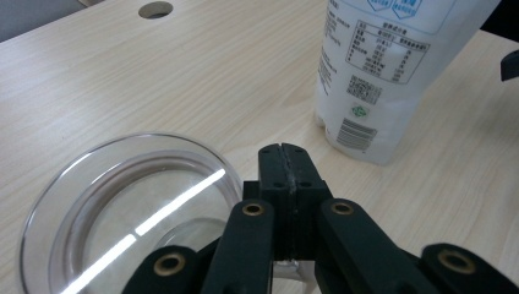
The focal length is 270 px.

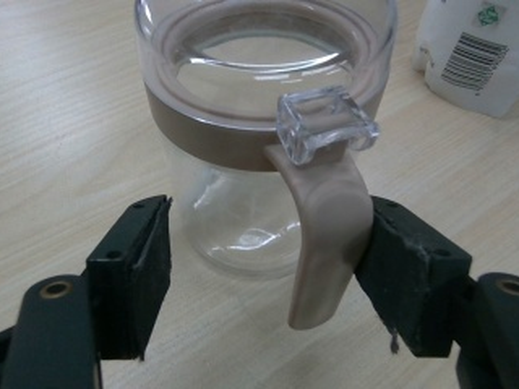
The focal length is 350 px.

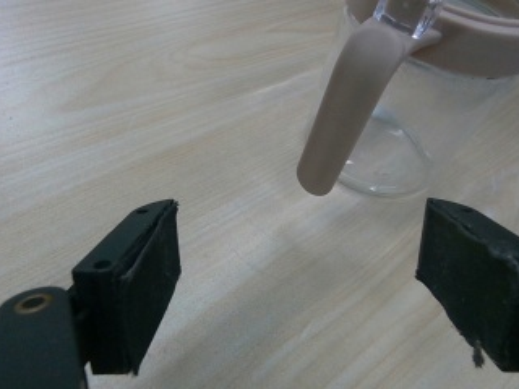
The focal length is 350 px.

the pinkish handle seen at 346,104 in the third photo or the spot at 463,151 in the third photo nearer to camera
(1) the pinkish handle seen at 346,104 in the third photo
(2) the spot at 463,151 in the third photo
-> 1
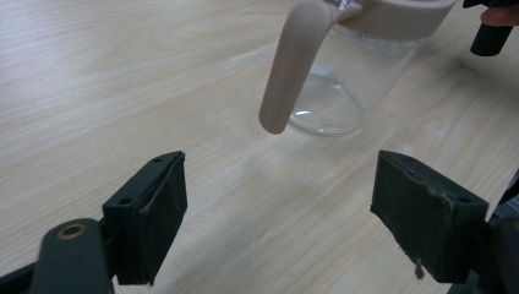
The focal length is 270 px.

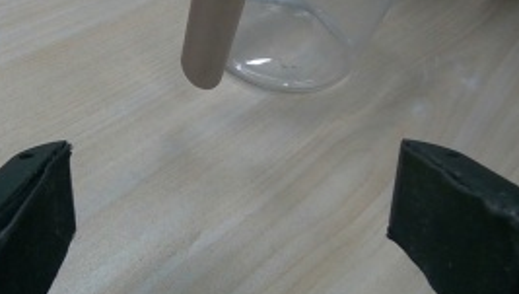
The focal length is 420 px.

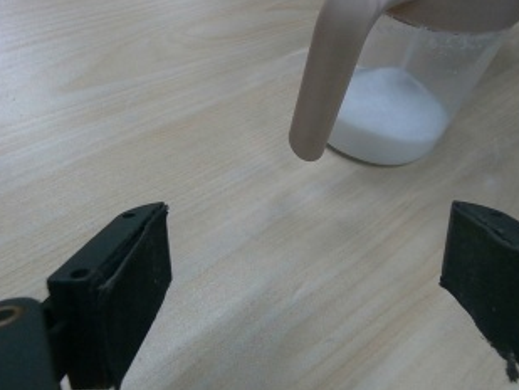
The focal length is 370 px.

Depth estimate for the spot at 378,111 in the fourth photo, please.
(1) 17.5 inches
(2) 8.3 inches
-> 2
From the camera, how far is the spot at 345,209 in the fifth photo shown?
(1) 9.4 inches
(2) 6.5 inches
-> 2
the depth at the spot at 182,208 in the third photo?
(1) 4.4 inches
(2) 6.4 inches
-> 2
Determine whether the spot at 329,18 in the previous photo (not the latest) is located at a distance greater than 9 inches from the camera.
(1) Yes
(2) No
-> 2
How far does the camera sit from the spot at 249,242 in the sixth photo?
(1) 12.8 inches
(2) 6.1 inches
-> 2
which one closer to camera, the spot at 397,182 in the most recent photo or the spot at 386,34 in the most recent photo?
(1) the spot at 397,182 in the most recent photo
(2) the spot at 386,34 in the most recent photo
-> 2
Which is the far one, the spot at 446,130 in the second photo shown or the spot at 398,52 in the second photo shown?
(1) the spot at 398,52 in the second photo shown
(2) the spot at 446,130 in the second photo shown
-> 1
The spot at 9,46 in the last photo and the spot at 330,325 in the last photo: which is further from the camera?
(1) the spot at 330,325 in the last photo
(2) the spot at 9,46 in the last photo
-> 2
